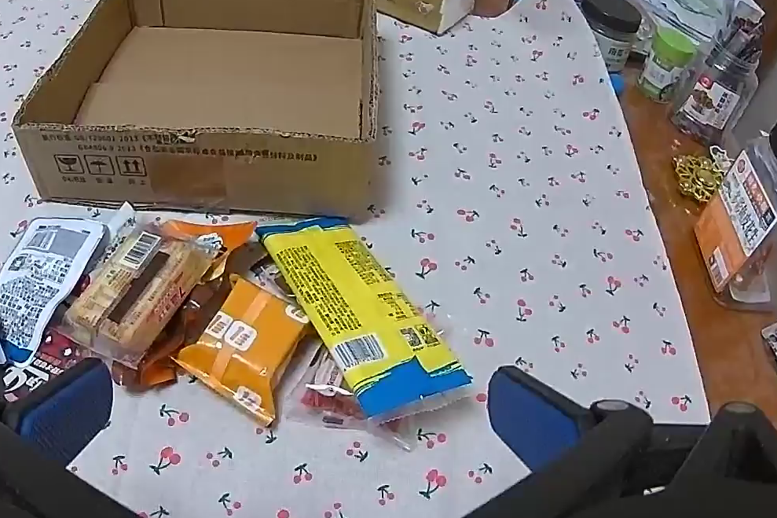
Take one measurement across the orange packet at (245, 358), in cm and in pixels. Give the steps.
Actual size ≈ 6.7 cm
Edges: (220, 394), (286, 302)
Apparent size = √((286 − 220)² + (394 − 302)²) = 113 px
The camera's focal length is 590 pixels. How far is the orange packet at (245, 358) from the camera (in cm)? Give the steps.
Depth = focal length × actual size / apparent size = 590 × 6.7 / 113 = 35.0 cm
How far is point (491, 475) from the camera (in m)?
0.306
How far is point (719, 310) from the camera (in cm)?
38.5
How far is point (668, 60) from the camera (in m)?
0.525
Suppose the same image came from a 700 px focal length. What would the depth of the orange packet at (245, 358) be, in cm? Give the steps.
Depth = focal length × actual size / apparent size = 700 × 6.7 / 113 = 41.5 cm
